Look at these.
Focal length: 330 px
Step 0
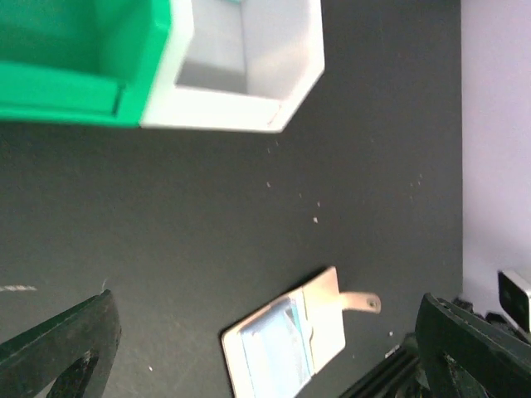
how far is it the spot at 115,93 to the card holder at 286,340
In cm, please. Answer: 26.0 centimetres
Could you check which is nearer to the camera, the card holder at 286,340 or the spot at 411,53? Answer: the card holder at 286,340
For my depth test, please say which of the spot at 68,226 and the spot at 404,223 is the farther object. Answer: the spot at 404,223
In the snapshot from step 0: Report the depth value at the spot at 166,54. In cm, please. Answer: 16.7 centimetres
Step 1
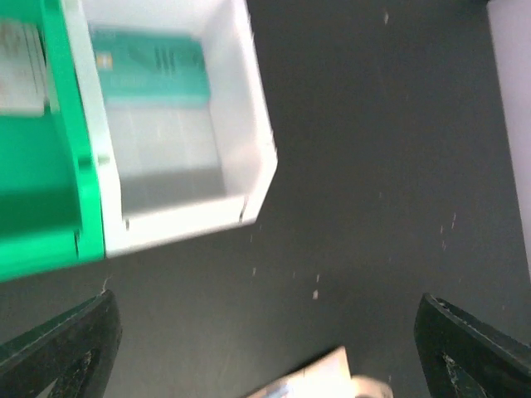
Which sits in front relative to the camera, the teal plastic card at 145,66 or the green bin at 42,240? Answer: the green bin
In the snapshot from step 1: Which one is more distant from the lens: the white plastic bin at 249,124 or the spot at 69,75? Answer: the white plastic bin at 249,124
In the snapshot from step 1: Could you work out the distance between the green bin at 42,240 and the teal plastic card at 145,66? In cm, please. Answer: 15.4 centimetres
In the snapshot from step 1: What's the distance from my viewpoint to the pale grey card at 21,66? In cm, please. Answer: 22.0 centimetres
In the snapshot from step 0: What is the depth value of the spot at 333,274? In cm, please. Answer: 37.2 centimetres
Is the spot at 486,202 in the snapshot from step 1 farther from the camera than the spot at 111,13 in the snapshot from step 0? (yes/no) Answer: yes
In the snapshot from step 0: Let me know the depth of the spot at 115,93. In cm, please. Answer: 17.5 centimetres
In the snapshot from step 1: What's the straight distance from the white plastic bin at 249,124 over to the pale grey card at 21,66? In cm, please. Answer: 16.0 centimetres
